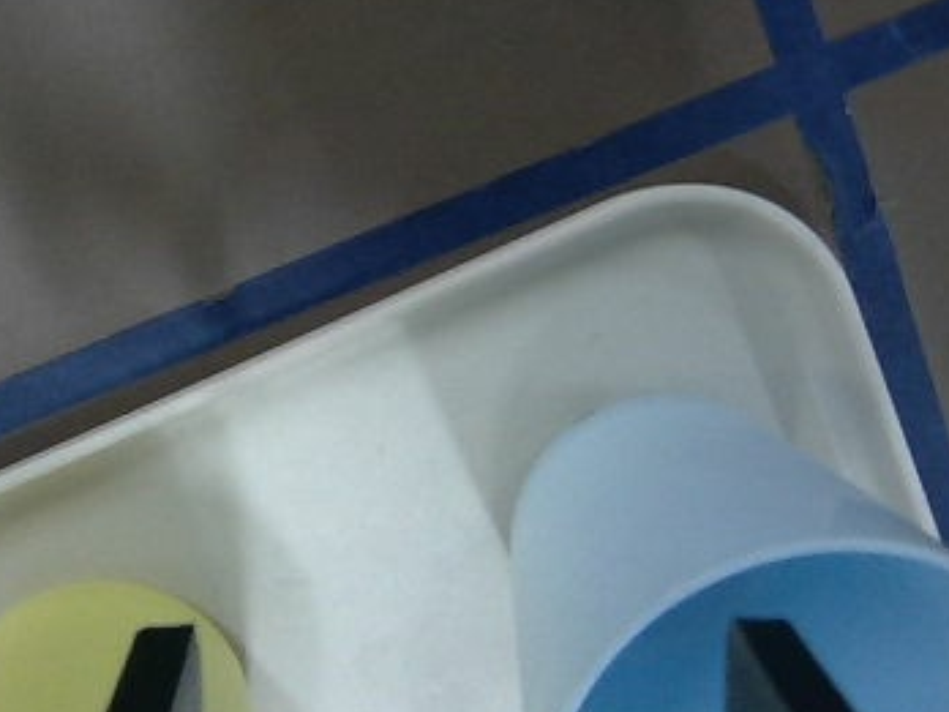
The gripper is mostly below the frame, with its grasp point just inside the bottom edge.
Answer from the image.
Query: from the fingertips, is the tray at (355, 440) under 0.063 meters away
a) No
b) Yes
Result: a) No
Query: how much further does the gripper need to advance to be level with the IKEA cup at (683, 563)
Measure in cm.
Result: 1.0 centimeters.
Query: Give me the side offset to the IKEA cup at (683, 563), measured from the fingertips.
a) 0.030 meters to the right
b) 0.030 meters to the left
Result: a) 0.030 meters to the right
